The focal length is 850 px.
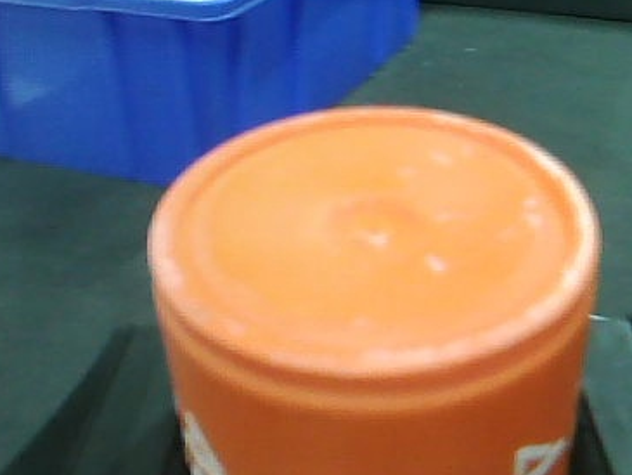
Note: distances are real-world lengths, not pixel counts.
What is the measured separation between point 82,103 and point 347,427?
2.219 ft

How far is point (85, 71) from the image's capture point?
2.278 ft

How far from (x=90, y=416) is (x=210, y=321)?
0.97 inches

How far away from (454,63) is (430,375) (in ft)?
3.008

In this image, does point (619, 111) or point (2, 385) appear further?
point (619, 111)

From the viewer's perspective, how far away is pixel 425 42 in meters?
1.025

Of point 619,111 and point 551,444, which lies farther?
point 619,111

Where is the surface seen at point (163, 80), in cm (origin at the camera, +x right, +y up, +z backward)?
(-11.8, 12.2, -66.8)

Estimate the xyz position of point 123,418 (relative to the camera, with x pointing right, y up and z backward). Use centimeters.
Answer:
(-2.1, -1.9, -9.7)

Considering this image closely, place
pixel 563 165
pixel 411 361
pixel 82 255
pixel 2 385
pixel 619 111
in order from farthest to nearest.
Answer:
pixel 619 111 → pixel 563 165 → pixel 82 255 → pixel 2 385 → pixel 411 361

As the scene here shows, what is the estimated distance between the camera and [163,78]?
2.187 feet

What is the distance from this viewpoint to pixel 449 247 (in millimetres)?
90

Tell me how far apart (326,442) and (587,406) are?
0.104 feet

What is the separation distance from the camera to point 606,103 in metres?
0.843

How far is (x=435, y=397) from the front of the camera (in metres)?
0.078

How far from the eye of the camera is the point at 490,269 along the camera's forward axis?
86mm

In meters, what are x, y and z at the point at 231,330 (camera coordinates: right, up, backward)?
(-0.008, -0.008, -0.080)

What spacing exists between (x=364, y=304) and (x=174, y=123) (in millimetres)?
622

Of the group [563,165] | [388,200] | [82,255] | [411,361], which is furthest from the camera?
[563,165]

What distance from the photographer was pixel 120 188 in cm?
74.0

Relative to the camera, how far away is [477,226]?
92 mm

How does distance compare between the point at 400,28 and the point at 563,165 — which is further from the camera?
the point at 400,28
